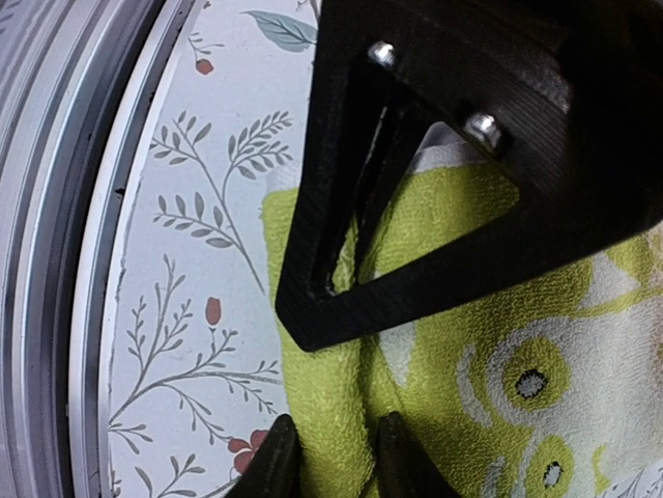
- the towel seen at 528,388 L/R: right
